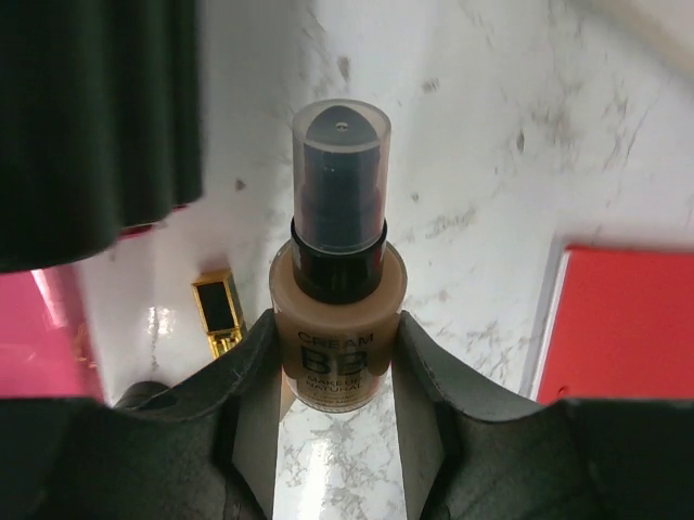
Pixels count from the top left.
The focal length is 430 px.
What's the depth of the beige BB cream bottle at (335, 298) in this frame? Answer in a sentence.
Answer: From where the picture was taken, the beige BB cream bottle at (335, 298) is about 0.107 m away.
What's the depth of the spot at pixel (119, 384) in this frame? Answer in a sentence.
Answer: From where the picture was taken, the spot at pixel (119, 384) is about 0.316 m away.
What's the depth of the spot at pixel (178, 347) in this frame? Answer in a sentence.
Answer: From where the picture was taken, the spot at pixel (178, 347) is about 0.311 m away.
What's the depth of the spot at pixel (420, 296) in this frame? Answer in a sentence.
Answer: From where the picture was taken, the spot at pixel (420, 296) is about 0.313 m away.
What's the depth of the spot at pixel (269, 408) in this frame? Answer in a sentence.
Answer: From where the picture was taken, the spot at pixel (269, 408) is about 0.102 m away.
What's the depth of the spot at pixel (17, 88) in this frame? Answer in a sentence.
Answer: From where the picture was taken, the spot at pixel (17, 88) is about 0.104 m away.
